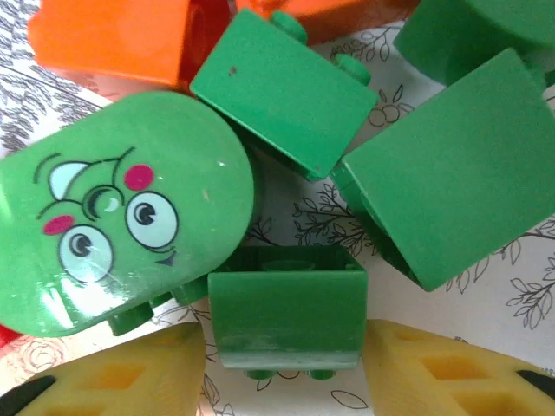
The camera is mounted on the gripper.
So how far away from us is the spot at pixel (x=486, y=354) in this picture (cm)? Leave out the unit. -> 6.9
Find the distance between the rounded green brick seen at (x=122, y=216) and the camera. In cm, please. Leave out the unit. -> 6.5
Please tell me the depth of the plain green brick seen at (x=286, y=303) as seen from the camera. In cm, please. Leave out the unit. -> 6.8
